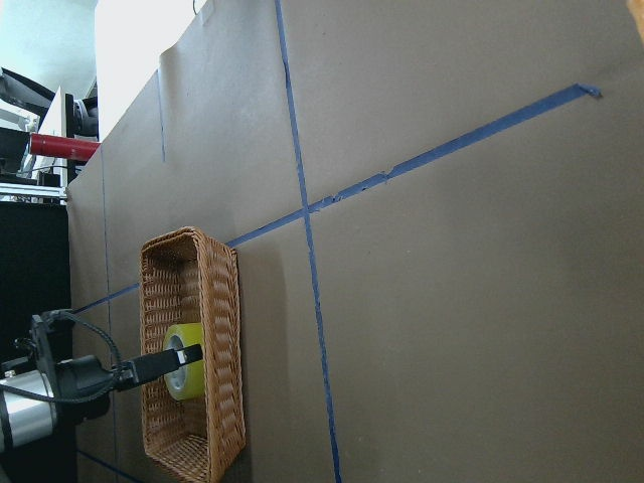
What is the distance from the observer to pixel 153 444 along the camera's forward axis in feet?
2.422

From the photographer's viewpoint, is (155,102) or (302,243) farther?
(155,102)

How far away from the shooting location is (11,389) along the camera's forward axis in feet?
1.494

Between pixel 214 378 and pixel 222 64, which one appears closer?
pixel 214 378

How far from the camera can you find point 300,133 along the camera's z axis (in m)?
0.553

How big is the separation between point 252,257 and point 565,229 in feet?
1.341

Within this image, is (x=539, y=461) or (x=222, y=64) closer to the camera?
(x=539, y=461)

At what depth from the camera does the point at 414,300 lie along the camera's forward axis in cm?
41.8

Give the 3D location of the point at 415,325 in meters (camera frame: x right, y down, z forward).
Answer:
(0.082, 0.077, 0.417)

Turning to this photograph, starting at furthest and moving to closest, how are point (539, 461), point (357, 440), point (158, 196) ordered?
point (158, 196), point (357, 440), point (539, 461)

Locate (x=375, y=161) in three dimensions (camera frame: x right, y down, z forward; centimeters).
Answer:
(5.2, -7.7, 45.8)

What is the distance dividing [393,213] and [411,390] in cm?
16.2

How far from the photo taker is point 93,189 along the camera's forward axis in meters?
1.269

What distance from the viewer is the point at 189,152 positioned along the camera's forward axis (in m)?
0.792

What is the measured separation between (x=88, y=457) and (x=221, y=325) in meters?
0.956

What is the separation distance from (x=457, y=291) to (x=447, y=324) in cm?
3.0

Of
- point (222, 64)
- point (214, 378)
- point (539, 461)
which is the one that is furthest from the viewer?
point (222, 64)

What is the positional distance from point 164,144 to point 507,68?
0.688 meters

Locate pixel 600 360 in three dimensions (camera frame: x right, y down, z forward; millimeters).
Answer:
(179, 78, 301)

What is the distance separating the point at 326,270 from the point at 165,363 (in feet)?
0.810

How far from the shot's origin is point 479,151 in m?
0.371

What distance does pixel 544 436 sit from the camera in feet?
1.072

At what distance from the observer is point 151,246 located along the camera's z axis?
2.419ft
